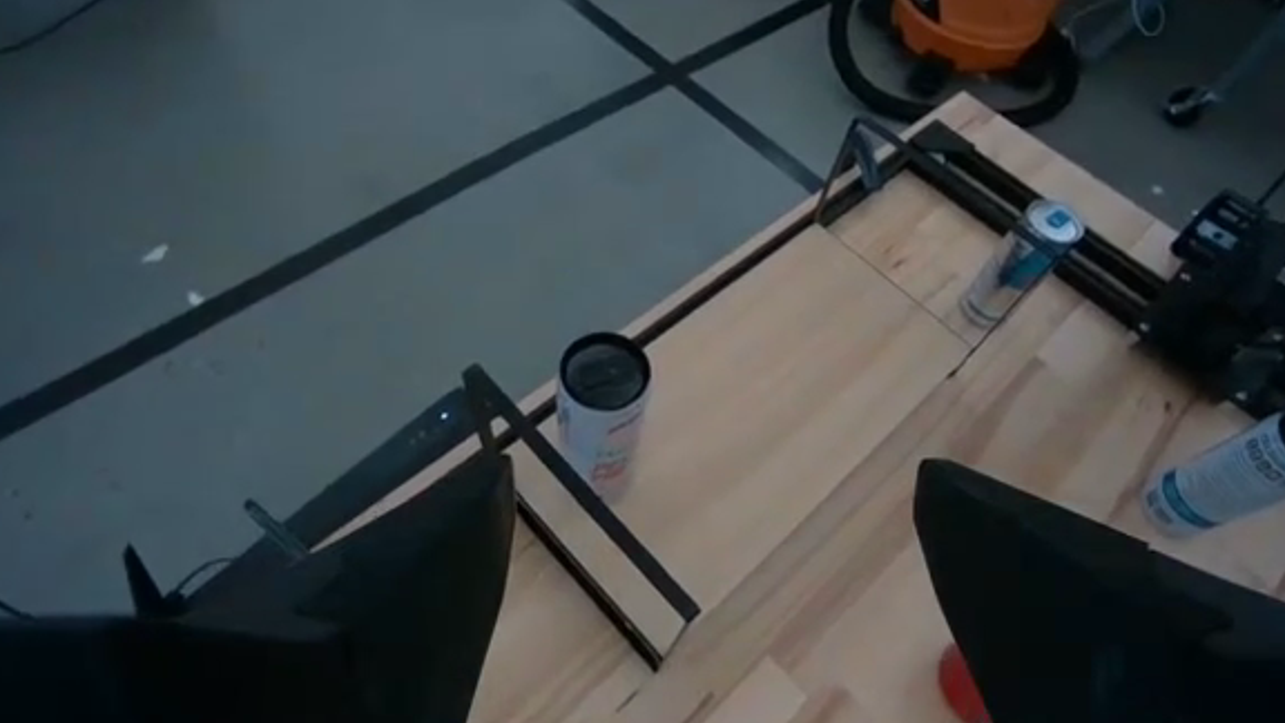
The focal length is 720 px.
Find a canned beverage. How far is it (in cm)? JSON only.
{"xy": [1031, 246], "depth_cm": 65.4}
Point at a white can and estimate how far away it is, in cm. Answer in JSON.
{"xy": [1279, 458], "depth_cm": 52.5}
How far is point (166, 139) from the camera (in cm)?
184.1
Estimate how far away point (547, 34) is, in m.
2.276
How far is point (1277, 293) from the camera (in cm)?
53.0
